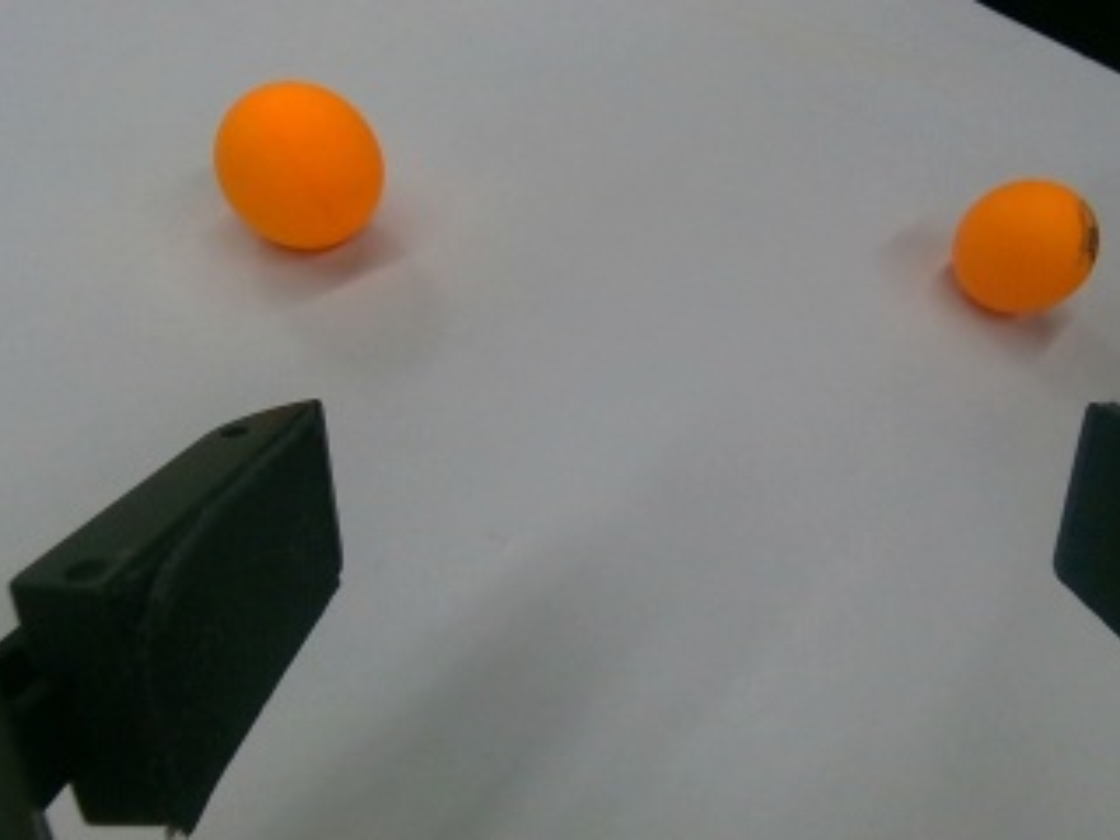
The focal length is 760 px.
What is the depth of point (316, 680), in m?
0.14
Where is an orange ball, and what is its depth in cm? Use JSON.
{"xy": [299, 159], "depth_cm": 18.0}
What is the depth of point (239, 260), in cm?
19.8
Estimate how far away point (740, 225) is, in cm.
24.6
